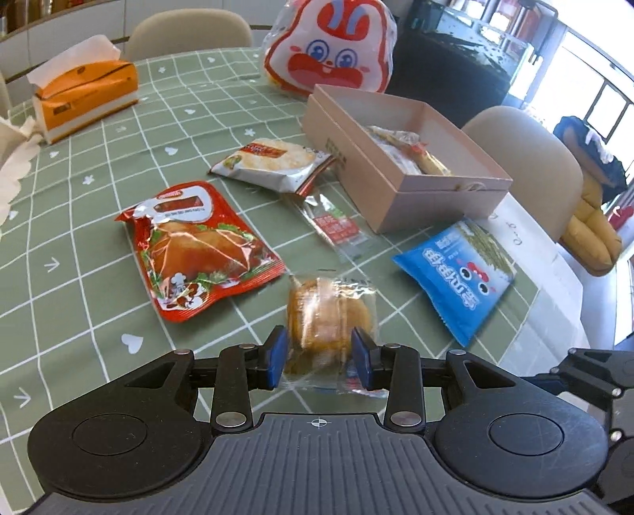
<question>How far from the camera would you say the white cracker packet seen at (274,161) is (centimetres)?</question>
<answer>Approx. 26.5 centimeters</answer>
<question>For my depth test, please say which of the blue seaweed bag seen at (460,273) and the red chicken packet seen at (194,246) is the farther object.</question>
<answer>The blue seaweed bag</answer>
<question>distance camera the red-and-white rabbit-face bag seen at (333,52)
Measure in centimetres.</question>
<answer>Approx. 37.6 centimeters</answer>
